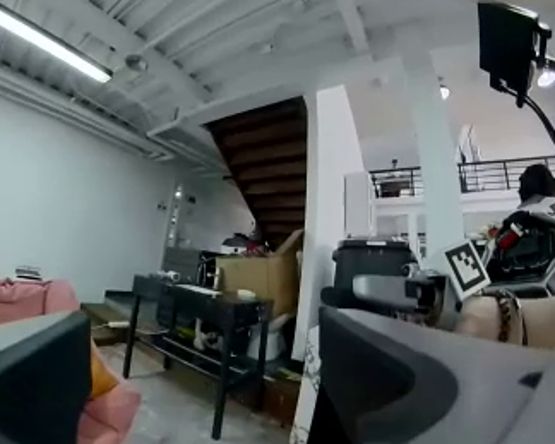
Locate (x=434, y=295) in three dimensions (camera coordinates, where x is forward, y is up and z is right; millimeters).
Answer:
(295, -87, 184)

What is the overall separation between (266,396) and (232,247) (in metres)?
1.889

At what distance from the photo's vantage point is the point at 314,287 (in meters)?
2.028

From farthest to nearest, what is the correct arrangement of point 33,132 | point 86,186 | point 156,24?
1. point 86,186
2. point 33,132
3. point 156,24

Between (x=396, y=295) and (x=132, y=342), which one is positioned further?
(x=132, y=342)

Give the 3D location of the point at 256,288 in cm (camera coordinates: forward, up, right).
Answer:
(195.3, -50.6, -15.0)

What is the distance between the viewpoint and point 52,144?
2.284 metres

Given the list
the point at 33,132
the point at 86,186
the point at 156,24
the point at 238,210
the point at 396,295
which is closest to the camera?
the point at 396,295

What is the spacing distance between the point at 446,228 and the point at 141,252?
3.752m

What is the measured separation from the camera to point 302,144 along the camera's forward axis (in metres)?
3.062

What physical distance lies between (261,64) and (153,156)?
93.51 inches

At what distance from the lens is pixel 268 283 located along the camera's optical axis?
6.275 feet

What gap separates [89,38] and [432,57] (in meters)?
3.000

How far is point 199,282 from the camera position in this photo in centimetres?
235.5

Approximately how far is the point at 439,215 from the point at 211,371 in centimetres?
169.9

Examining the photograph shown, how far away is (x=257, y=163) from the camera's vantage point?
3.492 metres

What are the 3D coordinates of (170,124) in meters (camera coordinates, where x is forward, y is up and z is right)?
(2.802, 1.197, -1.271)

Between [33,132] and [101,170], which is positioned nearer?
[33,132]

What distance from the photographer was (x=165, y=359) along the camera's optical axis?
214.0 centimetres

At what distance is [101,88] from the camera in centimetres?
233.4

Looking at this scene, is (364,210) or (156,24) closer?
(156,24)

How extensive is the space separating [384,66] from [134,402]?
2.536m

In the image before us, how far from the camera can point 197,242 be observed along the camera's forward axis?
473.2 centimetres
